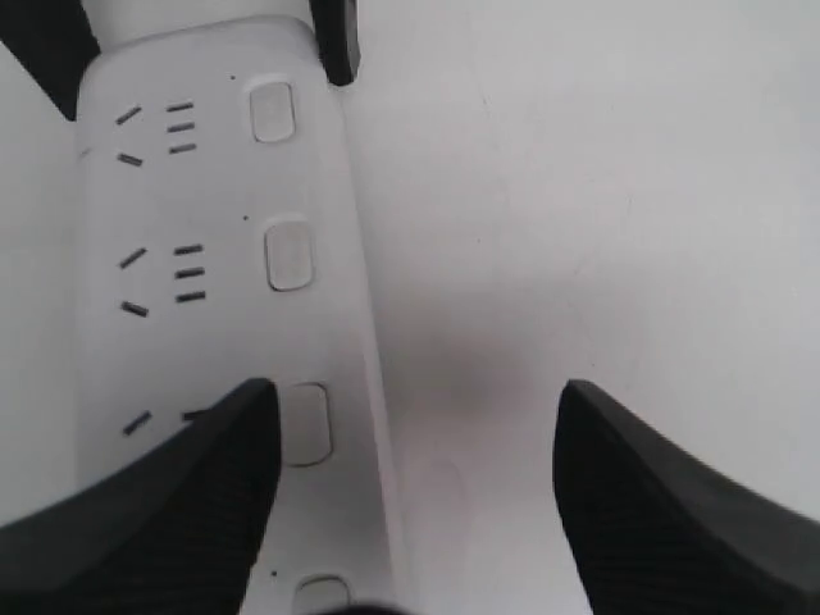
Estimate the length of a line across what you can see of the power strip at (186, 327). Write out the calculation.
Physical span ≈ 7.1 cm
Edge pixels: (81, 340), (369, 305)
Span in pixels = sqrt((369 - 81)^2 + (340 - 305)^2) = 290 px
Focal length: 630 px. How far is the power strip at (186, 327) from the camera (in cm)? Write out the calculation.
Distance = focal length * physical span / span in pixels = 630 * 7.1 / 290 = 15.4 cm
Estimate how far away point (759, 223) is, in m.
0.180
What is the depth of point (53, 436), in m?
0.175
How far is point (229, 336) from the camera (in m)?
0.154
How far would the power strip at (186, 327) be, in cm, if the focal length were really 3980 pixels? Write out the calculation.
Distance = focal length * physical span / span in pixels = 3980 * 7.1 / 290 = 97.4 cm
